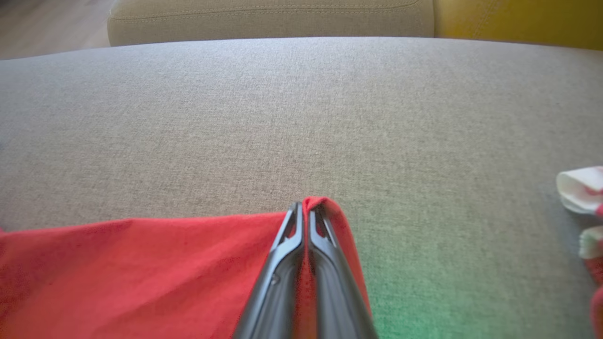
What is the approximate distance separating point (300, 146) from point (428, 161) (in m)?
0.08

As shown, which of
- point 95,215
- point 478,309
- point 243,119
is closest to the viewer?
point 478,309

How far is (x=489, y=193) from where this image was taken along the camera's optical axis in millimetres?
119

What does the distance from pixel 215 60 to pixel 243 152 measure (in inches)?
4.39

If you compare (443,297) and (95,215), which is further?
(95,215)

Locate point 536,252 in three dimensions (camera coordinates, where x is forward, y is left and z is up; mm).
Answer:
(103, -109, -30)

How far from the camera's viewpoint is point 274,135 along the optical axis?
15.7 cm

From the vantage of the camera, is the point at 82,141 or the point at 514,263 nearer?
the point at 514,263

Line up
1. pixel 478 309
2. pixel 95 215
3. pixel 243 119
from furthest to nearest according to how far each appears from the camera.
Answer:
pixel 243 119
pixel 95 215
pixel 478 309

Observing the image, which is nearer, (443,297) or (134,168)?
(443,297)

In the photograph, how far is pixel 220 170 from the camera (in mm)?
144

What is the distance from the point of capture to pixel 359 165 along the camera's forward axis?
13.7 centimetres

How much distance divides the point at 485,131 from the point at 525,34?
0.29 metres

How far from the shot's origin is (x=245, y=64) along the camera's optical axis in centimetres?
19.9

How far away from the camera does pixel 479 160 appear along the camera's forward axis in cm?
13.0

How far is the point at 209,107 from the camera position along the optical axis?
0.17 m

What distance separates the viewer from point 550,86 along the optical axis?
16.0cm

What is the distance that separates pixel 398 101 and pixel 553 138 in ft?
0.31

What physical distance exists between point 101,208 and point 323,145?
137 millimetres

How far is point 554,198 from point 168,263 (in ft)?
0.63

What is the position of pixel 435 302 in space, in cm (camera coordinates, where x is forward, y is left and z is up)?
(9.9, -5.8, -4.9)

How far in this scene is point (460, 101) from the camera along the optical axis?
0.514ft

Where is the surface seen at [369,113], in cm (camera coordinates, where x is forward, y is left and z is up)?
(15.9, -4.6, 5.2)
